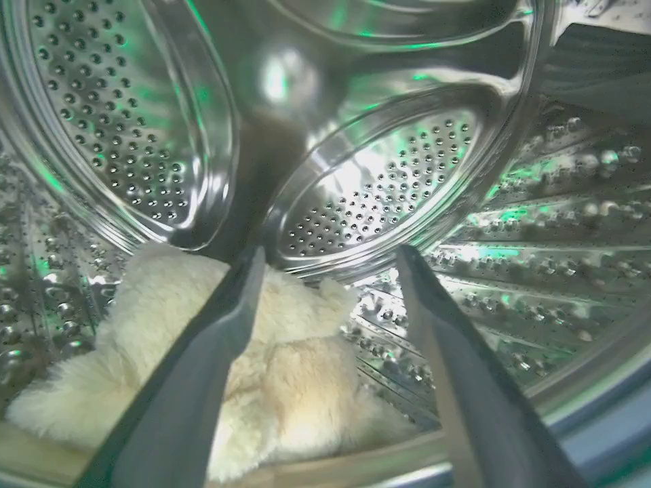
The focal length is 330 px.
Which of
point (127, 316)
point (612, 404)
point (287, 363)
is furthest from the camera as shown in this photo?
point (287, 363)

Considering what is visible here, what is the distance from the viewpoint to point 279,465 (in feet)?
0.621

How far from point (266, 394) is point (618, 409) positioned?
0.596 ft

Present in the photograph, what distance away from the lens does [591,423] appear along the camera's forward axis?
5.71 inches

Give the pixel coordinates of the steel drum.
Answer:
(384,175)

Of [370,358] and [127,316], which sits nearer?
[127,316]

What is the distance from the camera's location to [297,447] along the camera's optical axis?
20.2 centimetres

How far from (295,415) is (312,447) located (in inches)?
0.85

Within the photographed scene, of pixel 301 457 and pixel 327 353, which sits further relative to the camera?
pixel 327 353

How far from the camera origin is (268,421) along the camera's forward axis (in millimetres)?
202

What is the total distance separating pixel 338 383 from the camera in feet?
0.768

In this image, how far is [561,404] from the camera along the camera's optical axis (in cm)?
15.5

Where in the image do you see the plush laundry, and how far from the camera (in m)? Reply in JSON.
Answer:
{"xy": [296, 380], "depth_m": 0.222}

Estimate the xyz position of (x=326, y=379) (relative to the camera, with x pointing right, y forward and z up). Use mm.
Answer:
(0, 232, -94)

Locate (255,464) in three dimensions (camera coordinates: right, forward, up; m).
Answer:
(-0.039, 0.187, -0.123)

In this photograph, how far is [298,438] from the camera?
0.207 meters

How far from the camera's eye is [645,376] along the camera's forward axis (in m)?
0.134

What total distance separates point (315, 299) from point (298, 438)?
8.7 cm
